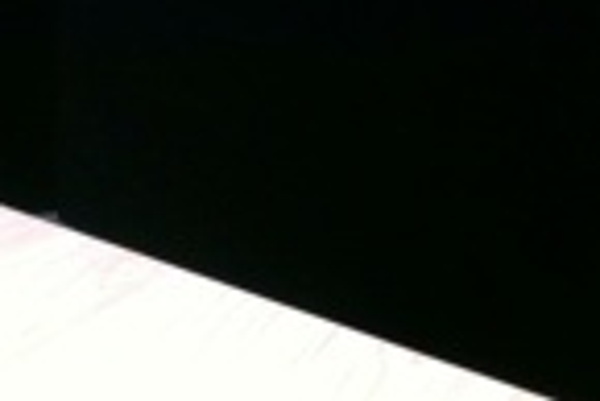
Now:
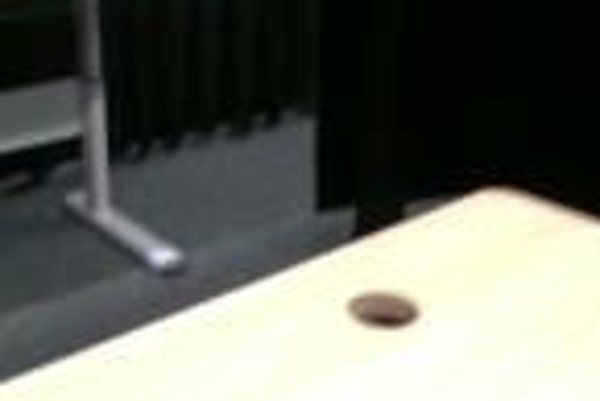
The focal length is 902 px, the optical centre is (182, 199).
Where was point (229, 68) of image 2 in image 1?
out of view
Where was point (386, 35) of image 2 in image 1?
out of view
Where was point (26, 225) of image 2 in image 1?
out of view
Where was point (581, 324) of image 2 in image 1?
out of view
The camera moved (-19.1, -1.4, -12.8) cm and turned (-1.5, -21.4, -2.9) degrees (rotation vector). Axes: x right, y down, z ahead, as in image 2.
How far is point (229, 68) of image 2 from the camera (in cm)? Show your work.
In image 1: out of view, so can't triangulate
Estimated depth ≈ 291.7 cm
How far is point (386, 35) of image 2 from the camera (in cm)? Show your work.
In image 1: out of view, so can't triangulate
Estimated depth ≈ 181.3 cm
